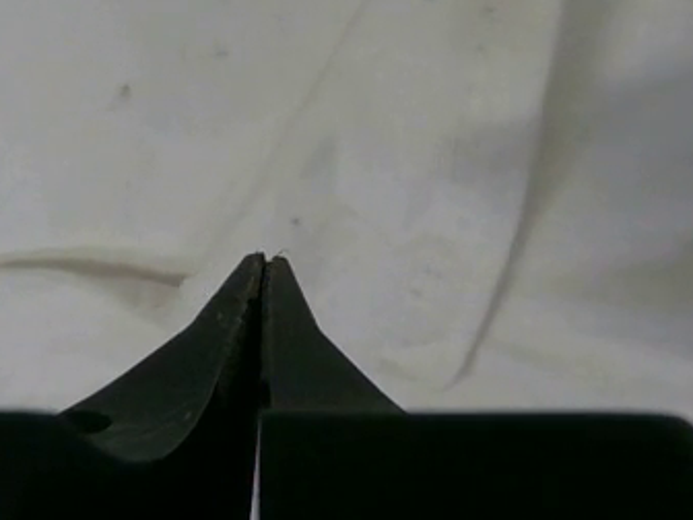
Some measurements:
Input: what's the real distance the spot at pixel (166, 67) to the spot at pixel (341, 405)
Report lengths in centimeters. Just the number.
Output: 18.0
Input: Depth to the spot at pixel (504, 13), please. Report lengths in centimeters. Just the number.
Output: 18.6
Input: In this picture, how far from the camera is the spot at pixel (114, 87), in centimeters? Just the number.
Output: 25.2
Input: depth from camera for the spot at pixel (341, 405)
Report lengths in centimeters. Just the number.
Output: 8.5
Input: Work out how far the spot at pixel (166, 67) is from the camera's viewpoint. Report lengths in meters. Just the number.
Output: 0.239
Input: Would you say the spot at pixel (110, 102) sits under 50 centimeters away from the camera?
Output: yes
